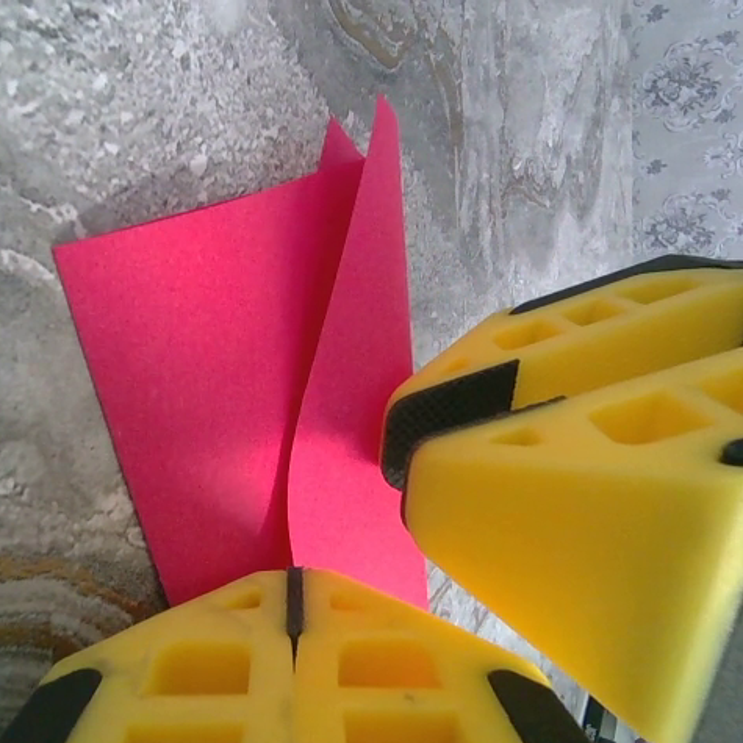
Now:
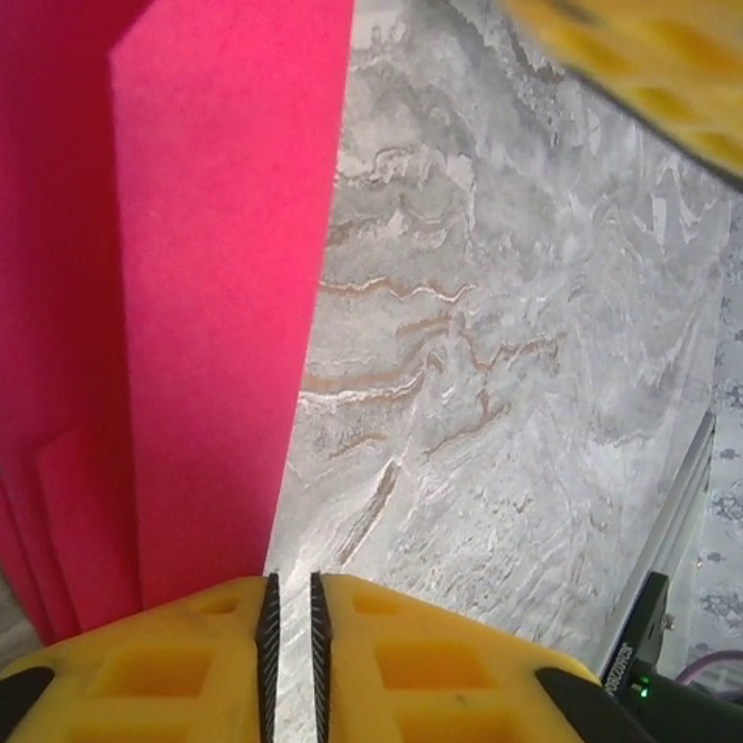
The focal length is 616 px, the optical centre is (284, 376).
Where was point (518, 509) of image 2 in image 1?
hidden
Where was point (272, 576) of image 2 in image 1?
on the gripper
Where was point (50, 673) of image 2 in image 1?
on the gripper
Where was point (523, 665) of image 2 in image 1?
on the gripper
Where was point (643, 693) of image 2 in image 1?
out of view
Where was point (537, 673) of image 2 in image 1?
on the gripper
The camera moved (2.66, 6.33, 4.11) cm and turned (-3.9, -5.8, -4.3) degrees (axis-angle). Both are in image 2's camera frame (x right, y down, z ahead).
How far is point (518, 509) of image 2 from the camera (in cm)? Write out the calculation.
Same point in image 1: hidden, so can't triangulate
Depth: about 19.0 cm
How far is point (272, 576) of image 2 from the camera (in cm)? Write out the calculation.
Same point in image 1: it moves with the camera, so can't triangulate
Depth: about 8.6 cm
